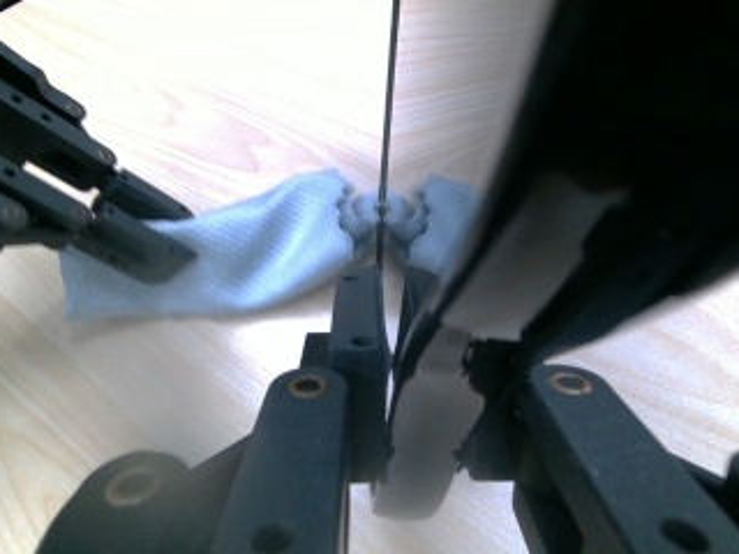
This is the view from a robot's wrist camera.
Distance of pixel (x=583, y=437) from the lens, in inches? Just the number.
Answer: 2.4
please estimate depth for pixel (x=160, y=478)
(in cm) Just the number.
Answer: 5.7
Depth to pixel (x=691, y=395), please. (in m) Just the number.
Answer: 0.174
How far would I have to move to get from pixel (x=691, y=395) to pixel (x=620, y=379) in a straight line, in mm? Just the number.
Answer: 23
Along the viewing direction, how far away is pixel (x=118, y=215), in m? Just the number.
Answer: 0.189
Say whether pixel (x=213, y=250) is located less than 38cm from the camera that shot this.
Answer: yes
